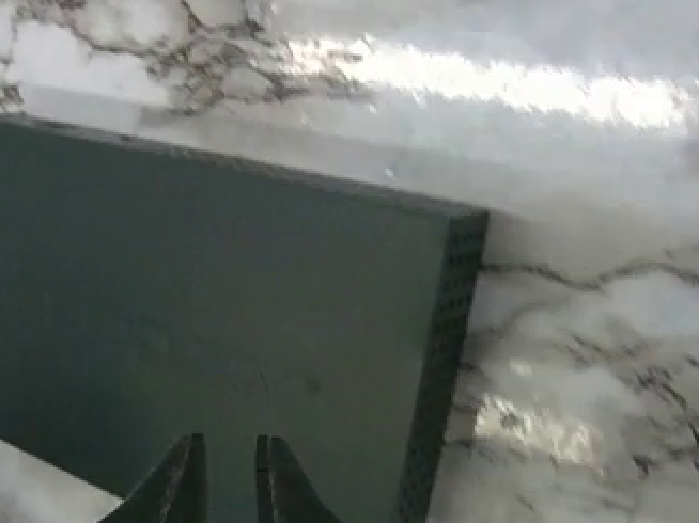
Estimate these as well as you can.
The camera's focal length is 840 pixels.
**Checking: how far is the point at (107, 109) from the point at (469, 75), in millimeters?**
I'd say 110 mm.

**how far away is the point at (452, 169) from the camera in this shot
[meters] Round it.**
The camera is 0.20 m from the point at (452, 169).

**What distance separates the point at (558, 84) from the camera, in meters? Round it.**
Roughly 0.19 m from the viewpoint.

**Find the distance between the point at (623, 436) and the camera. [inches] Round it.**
It's roughly 7 in from the lens.

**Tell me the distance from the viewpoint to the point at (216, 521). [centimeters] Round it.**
About 22 cm.

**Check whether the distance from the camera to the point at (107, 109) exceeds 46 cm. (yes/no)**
No

